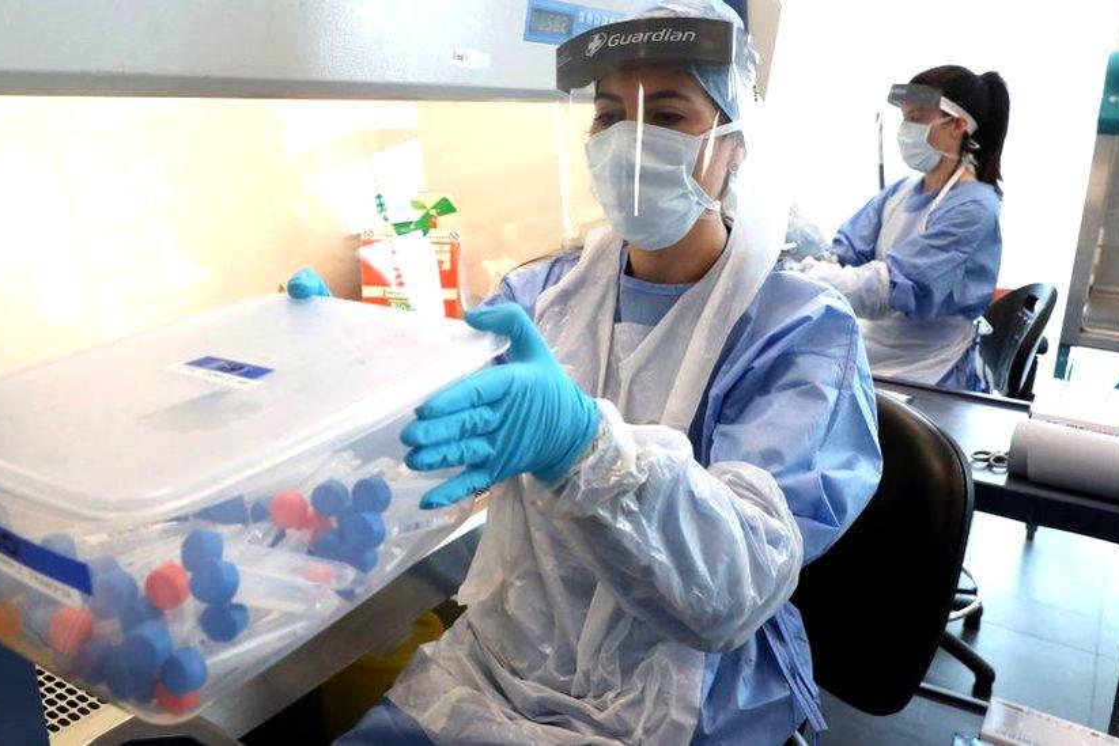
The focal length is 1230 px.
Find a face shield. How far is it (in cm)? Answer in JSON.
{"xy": [660, 125], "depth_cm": 134.3}
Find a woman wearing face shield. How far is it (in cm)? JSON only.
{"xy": [930, 234], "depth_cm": 294.6}
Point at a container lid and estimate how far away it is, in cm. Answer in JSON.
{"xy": [191, 405], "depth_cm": 86.2}
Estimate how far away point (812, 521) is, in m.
1.18
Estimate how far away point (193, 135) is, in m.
1.60
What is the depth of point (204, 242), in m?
1.64
